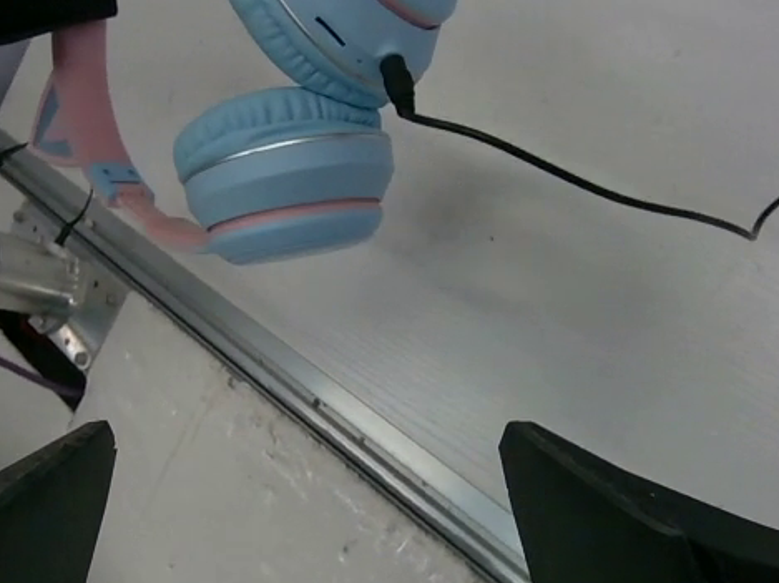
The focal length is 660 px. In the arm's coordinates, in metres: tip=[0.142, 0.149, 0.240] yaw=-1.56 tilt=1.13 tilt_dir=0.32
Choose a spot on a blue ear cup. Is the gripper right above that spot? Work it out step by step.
Blue ear cup: pixel (284, 170)
Spot straight below the gripper: (559, 450)
Gap right in the picture ≈ -0.034 m
Gap up in the picture ≈ 0.090 m
Picture right, in the arm's axes = (cos(yaw), sin(yaw)) = (cos(-1.56), sin(-1.56)) = (0.011, -1.000)
Picture up, in the arm's axes = (-sin(yaw), cos(yaw)) = (1.000, 0.011)
Move = gap right × picture right + gap up × picture up = -0.034 × (0.011, -1.000) + 0.090 × (1.000, 0.011) = (0.090, 0.035) m
Goal = tip + move = (0.142, 0.149) + (0.090, 0.035) = (0.232, 0.184) m
Length of the move = √(0.090² + 0.035²) = 0.097 m
Lined up (within 0.02 m)? 0.097 ≥ 0.02, so no
